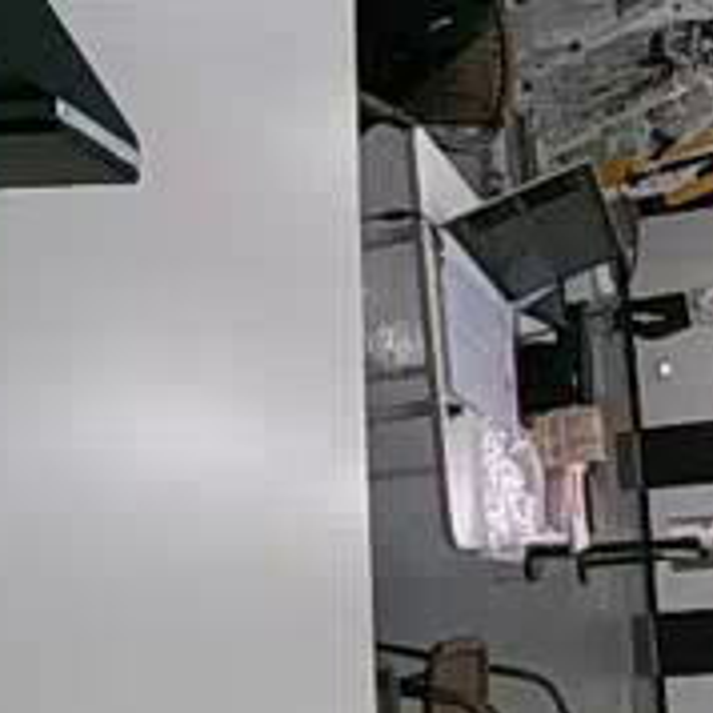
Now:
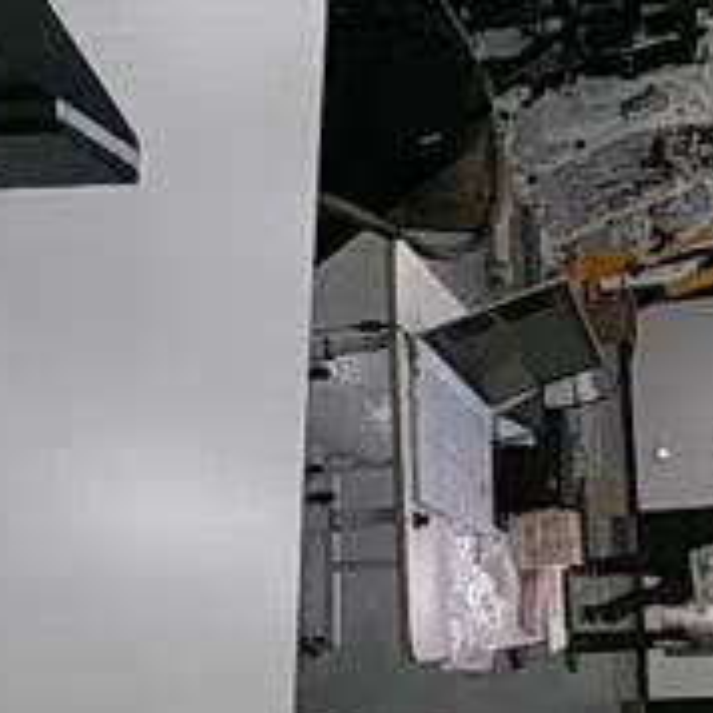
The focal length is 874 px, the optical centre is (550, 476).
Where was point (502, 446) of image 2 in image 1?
[524, 343]
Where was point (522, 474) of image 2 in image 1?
[543, 373]
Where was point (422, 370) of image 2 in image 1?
[448, 260]
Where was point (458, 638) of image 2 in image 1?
[495, 529]
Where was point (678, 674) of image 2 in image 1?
[686, 587]
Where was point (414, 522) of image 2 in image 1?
[448, 412]
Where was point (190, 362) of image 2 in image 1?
[256, 211]
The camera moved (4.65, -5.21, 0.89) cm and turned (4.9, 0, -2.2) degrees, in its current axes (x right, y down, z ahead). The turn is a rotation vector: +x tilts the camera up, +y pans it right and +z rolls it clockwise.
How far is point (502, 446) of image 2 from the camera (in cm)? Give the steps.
Same point in image 1: (524, 343)
Lens distortion: small
Without the rotation = (524, 343) rotated by (-4.9, 0, 2.2) degrees = (528, 418)
Disparity in y = 418 - 446 = -28 px
Pixels from centre = 418 - 476 = -58 px
Depth = (focal length * move down - pixels from centre * move ahead) / disparity = (874 * (-5.21) - (-58) * 0.89) / (-28) = (-4553.54 - (-51.62)) / (-28) = -4501.92 / (-28) = 160.8 cm
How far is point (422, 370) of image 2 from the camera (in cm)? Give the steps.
Same point in image 1: (448, 260)
Lens distortion: small
Without the rotation = (448, 260) rotated by (-4.9, 0, 2.2) degrees = (457, 334)
Disparity in y = 334 - 370 = -36 px
Pixels from centre = 334 - 476 = -142 px
Depth = (focal length * move down - pixels from centre * move ahead) / disparity = (874 * (-5.21) - (-142) * 0.89) / (-36) = (-4553.54 - (-126.38)) / (-36) = -4427.16 / (-36) = 123.0 cm
